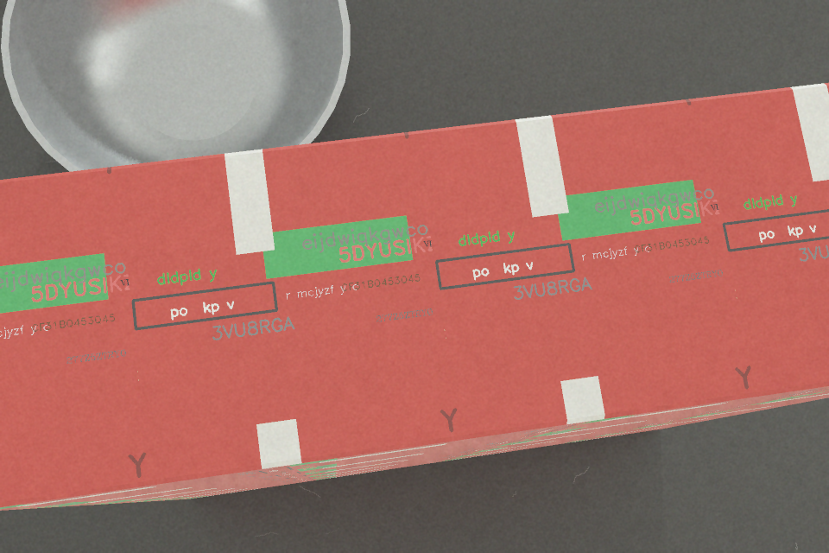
When you look at this picture and think about how far things are from the camera, which would you say is nearer, point <367, 23> or point <230, 443>?
Point <230, 443>.
The bowl at <173, 75> and point <319, 27>: distance?
About 0.072 meters.
Find the depth of point <480, 486>.
About 0.461 meters.
